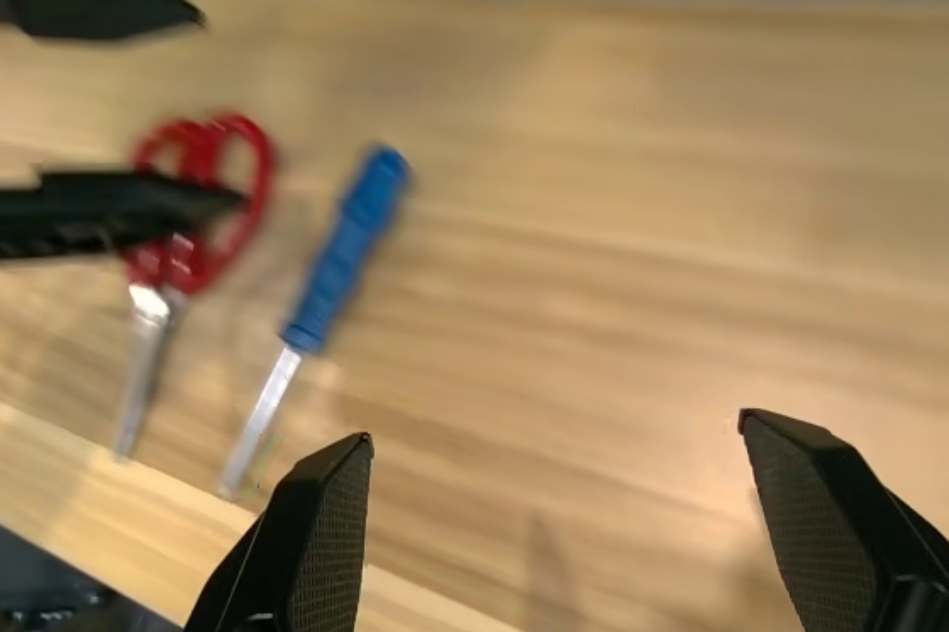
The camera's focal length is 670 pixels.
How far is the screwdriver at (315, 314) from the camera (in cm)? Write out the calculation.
Real size ≈ 15.6 cm
Endpoints: (224, 497), (396, 153)
Size in pixels = √((396 - 224)² + (497 - 153)²) = 385 px
Depth = focal length × real size / size in pixels = 670 × 15.6 / 385 = 27.1 cm
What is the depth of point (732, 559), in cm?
21.1
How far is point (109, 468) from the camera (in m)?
0.296
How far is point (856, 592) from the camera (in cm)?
8.6
